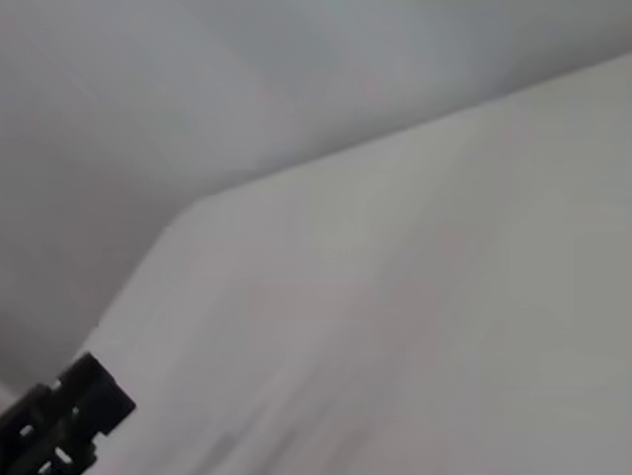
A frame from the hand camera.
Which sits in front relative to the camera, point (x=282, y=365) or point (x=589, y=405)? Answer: Point (x=589, y=405)
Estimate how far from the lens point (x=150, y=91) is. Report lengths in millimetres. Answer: 757 millimetres
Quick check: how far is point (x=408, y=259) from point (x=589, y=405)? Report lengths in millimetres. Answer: 182 millimetres
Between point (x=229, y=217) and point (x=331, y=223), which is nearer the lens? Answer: Point (x=331, y=223)
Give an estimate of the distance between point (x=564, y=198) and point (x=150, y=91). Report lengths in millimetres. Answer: 342 millimetres
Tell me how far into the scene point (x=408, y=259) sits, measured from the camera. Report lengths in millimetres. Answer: 567 millimetres
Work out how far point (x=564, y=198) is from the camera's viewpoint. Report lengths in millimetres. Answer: 496 millimetres
